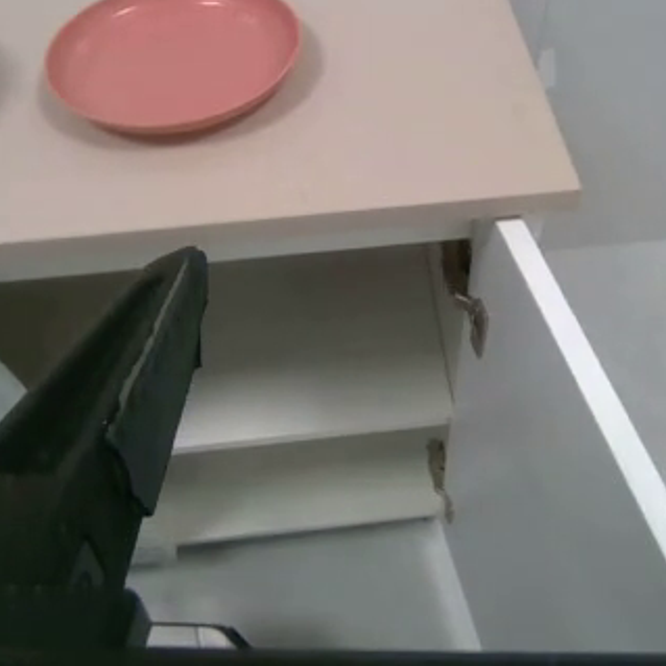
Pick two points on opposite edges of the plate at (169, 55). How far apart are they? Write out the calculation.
Physical size ≈ 16.2 cm
Endpoints: (49, 55), (297, 55)
Size in pixels = 297 - 49 = 248 px
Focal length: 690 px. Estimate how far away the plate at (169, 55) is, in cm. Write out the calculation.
Distance from the camera = focal length · physical size / size in pixels = 690 · 16.2 / 248 = 45.1 cm
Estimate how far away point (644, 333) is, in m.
1.267
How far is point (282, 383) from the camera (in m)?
0.739
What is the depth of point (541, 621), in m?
0.544
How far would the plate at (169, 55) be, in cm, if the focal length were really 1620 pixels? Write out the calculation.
Distance from the camera = focal length · physical size / size in pixels = 1620 · 16.2 / 248 = 105.8 cm
